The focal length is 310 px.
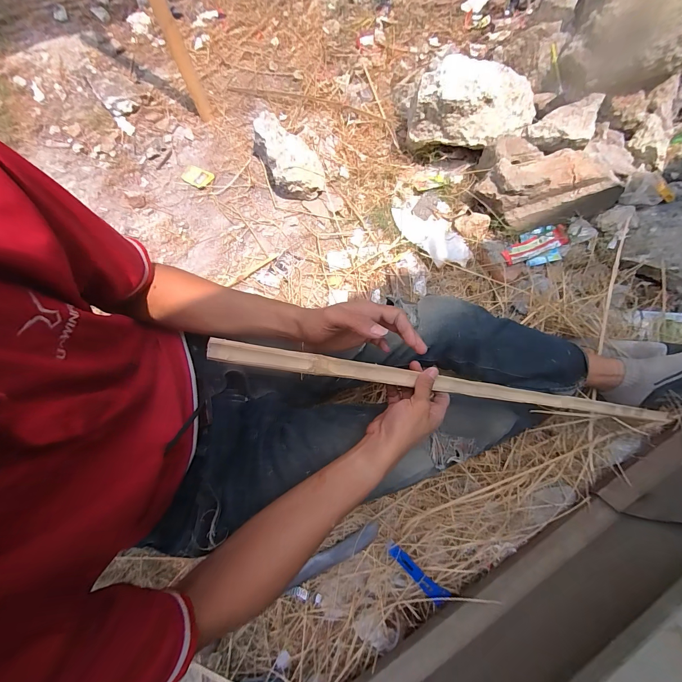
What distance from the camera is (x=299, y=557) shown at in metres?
0.336

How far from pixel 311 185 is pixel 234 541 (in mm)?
945

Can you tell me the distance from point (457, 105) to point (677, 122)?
743 millimetres

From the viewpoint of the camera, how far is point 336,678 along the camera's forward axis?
598 mm

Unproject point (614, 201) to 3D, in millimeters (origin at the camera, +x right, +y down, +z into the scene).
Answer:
(743, -378, 854)

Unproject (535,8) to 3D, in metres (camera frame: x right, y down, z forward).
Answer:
(0.725, -1.239, 1.173)

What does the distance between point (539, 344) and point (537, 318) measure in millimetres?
220

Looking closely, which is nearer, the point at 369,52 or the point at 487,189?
the point at 487,189

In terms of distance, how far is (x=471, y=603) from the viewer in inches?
22.85

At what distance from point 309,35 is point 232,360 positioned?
150.7 centimetres

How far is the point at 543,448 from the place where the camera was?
0.727m

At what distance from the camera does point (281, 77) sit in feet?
3.818

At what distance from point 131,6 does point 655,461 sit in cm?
223.9

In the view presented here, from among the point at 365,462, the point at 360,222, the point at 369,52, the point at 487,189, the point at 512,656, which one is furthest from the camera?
the point at 369,52

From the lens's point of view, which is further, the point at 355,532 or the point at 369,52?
the point at 369,52

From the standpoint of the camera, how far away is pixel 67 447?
245mm

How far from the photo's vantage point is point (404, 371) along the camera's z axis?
0.431 m

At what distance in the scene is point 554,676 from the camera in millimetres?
412

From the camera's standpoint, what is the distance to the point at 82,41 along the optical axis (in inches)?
46.17

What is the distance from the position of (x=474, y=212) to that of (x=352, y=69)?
742 mm

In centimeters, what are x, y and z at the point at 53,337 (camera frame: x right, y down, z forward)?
(-23.0, -0.3, 25.1)

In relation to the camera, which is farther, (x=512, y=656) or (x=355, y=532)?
(x=355, y=532)

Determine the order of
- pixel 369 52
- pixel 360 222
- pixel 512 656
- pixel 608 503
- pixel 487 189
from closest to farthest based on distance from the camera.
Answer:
pixel 512 656 → pixel 608 503 → pixel 487 189 → pixel 360 222 → pixel 369 52
